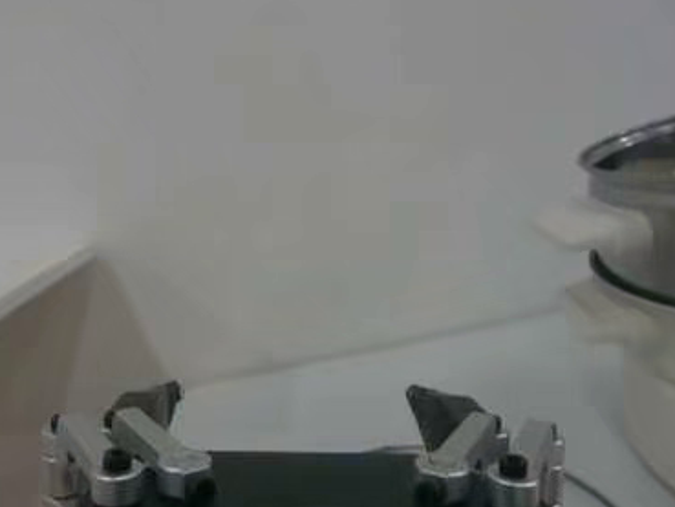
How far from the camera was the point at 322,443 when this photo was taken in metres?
0.566

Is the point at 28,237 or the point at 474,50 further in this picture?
the point at 28,237

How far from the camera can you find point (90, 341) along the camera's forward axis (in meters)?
0.756

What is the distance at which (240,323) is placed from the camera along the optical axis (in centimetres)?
74.1

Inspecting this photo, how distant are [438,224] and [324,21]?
0.841 ft

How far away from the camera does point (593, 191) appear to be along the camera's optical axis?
1.335 feet

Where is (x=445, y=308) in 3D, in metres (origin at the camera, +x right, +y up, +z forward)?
(0.125, -0.064, 0.728)

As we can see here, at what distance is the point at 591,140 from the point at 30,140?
63.8 cm

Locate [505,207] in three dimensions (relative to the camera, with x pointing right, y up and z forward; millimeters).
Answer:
(186, 51, 695)

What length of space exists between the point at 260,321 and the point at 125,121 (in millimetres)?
287

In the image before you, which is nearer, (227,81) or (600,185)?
(600,185)

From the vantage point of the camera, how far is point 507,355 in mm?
647

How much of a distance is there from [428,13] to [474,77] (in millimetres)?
83

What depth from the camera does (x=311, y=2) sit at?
636 mm

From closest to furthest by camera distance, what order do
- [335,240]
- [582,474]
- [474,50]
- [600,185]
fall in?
[600,185]
[582,474]
[474,50]
[335,240]

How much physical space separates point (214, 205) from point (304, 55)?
0.198 meters

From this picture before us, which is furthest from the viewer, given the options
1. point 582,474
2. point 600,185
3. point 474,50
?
point 474,50

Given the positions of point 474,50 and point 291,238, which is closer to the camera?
point 474,50

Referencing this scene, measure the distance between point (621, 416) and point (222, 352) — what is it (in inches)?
17.56

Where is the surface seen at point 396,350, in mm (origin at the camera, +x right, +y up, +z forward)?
(66, -113, 715)

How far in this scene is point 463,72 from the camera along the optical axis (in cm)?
65.5

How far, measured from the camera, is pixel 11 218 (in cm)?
70.9

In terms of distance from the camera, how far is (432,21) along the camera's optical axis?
64.1 cm
